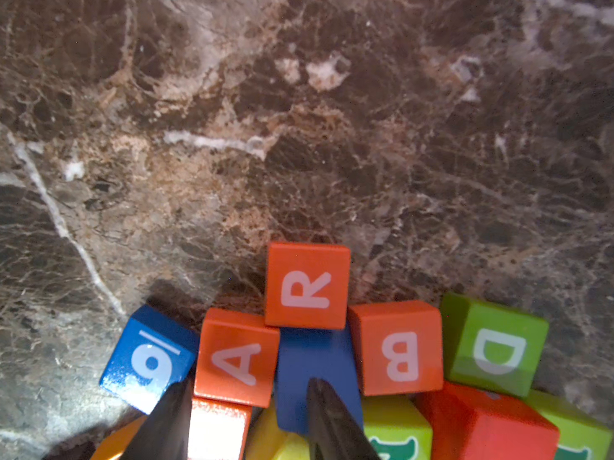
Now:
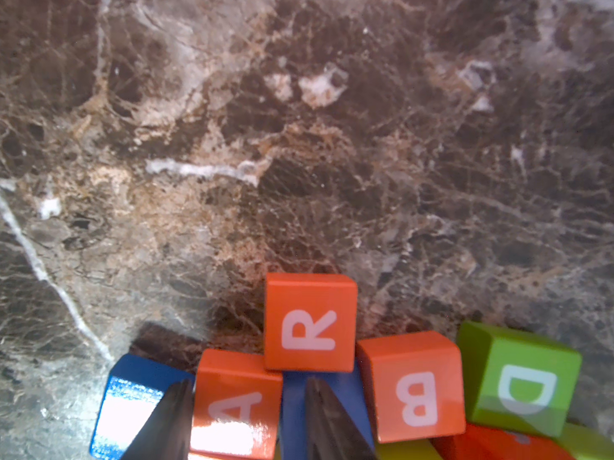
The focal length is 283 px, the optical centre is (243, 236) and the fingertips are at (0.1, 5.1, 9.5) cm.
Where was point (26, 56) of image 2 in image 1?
[60, 31]
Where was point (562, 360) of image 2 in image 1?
[531, 326]
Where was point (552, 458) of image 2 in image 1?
[518, 411]
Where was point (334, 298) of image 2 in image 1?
[329, 262]
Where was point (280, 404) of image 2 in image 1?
[277, 356]
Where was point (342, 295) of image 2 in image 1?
[337, 259]
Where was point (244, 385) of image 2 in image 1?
[245, 337]
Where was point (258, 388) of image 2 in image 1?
[257, 340]
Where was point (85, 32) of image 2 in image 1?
[114, 12]
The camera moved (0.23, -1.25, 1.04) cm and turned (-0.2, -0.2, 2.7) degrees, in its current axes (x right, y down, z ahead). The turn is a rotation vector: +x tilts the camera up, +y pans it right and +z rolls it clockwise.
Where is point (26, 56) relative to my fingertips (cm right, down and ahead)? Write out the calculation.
In image 1: (60, 31)
Lens distortion: small
Corrected for the turn = (60, 31) rotated by (0.2, 0.2, -2.7) degrees = (51, 39)
Parallax in x = 51 - 26 = 25 px
Pixels from centre = 51 - 243 = -192 px
Depth = (focal length * move right - pixels from centre * move ahead) / parallax = (283 * 0.23 - (-192) * 1.04) / 25 = (65.09 - (-199.68)) / 25 = 264.77 / 25 = 10.6 cm
Right of the camera: about -8.2 cm
Down from the camera: about -6.3 cm
From the fingertips = (right, down, depth) - fingertips = (-8.2, -6.3, 10.6) - (0.1, 5.1, 9.5) = (-8.3, -11.4, 1.1) cm
Is that point where the fingertips would close? no
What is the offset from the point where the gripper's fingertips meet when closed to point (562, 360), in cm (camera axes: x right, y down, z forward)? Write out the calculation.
In image 1: (531, 326)
Lens distortion: small
Corrected for the turn = (531, 326) rotated by (0.2, 0.2, -2.7) degrees = (537, 312)
Parallax in y = 312 - 360 = -48 px
Pixels from centre = 312 - 236 = 76 px
Depth = (focal length * move down - pixels from centre * move ahead) / parallax = (283 * (-1.25) - 76 * 1.04) / (-48) = (-353.75 - 79.04) / (-48) = -432.79 / (-48) = 9.0 cm
Right of the camera: about 10.2 cm
Down from the camera: about 3.7 cm
From the fingertips = (right, down, depth) - fingertips = (10.2, 3.7, 9.0) - (0.1, 5.1, 9.5) = (10.1, -1.4, -0.5) cm
Is that point where the fingertips would close? no
